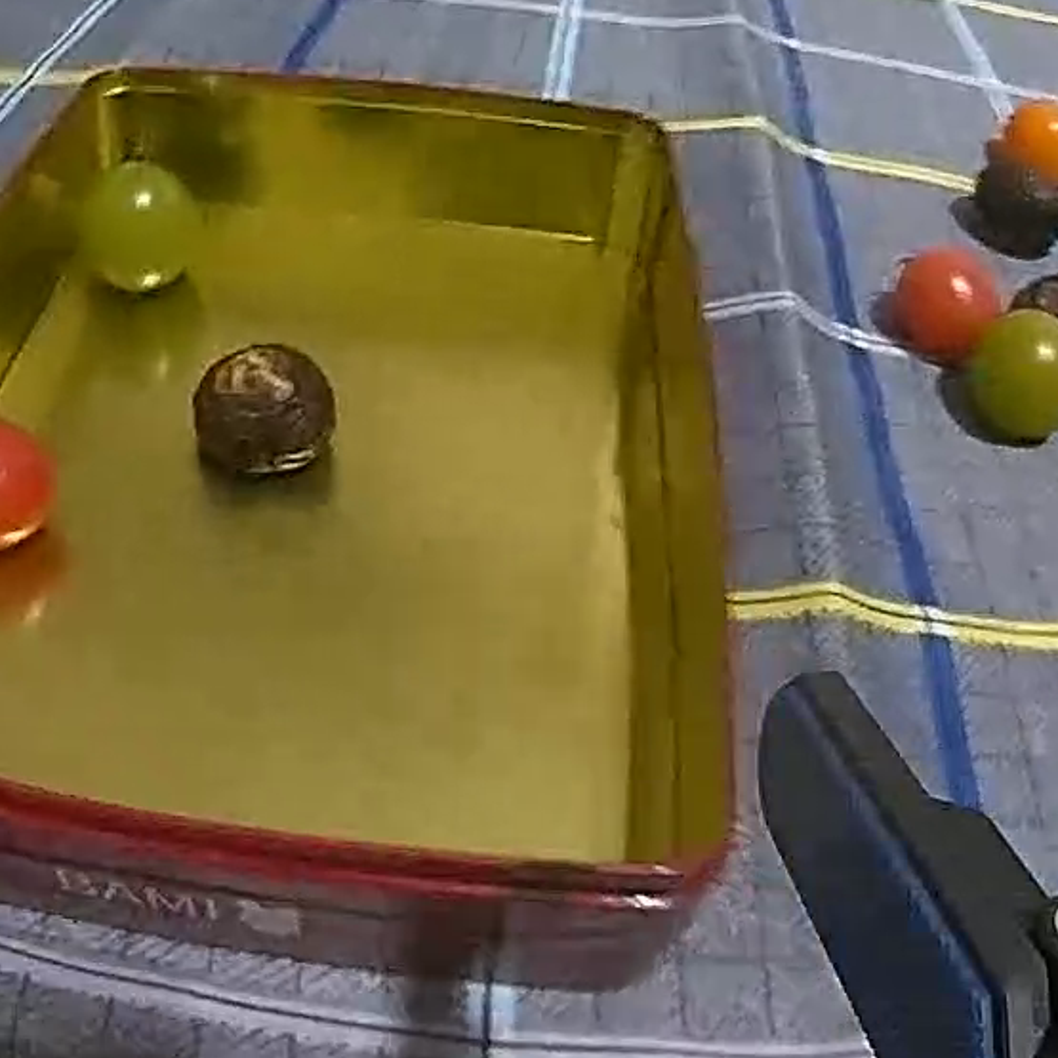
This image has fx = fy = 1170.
Mirror the photo across its vertical centre line. From the red tomato at pixel (946, 298), which way is the green fruit at pixel (142, 222) now, left or right?
right
If every pixel's x is replaced by image width minus x, does the green fruit at pixel (142, 222) then sit to the left or right of the red tomato at pixel (946, 298)?
right
If the lone orange at pixel (1051, 142) were packed so it is in the same image column as the dark brown wrinkled fruit at pixel (265, 412), would that mean pushing it right?
no
If a pointer landed on the dark brown wrinkled fruit at pixel (265, 412) when it was meant for the lone orange at pixel (1051, 142), which direction would correct it, left or right?
right
